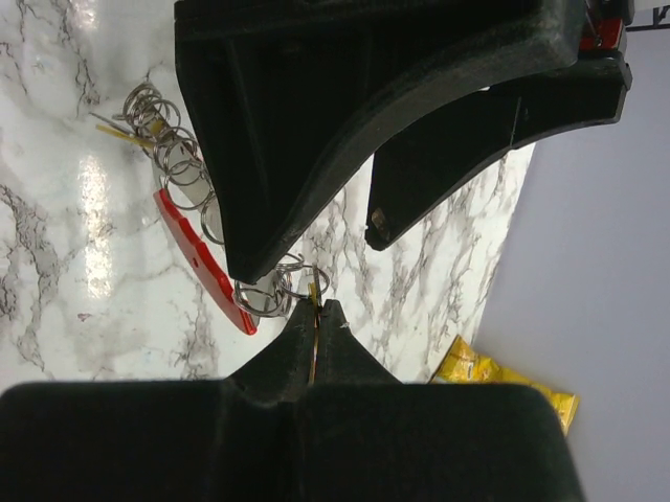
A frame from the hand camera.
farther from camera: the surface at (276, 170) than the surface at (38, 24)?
nope

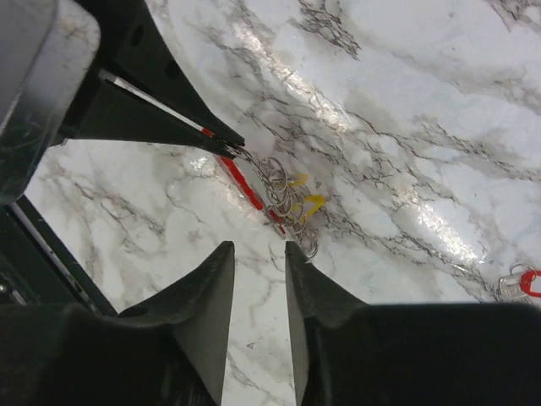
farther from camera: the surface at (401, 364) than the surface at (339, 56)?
nope

